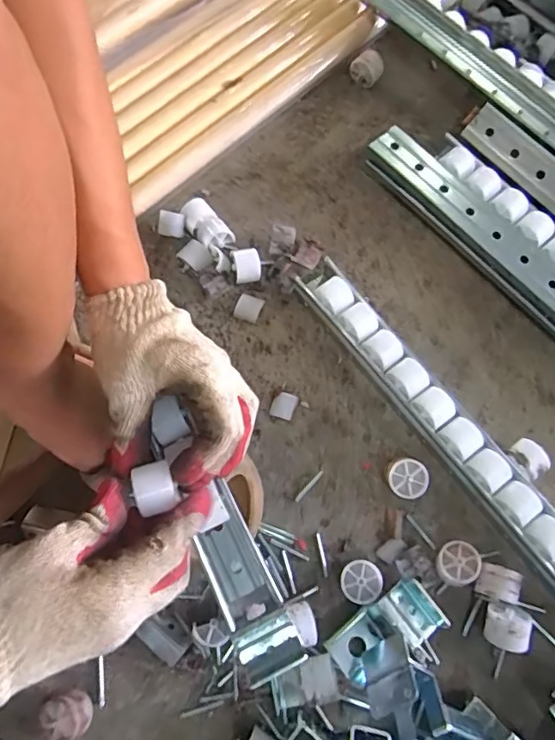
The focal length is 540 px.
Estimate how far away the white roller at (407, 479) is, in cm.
49.2
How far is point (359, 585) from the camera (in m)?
0.45
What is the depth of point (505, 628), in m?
0.43
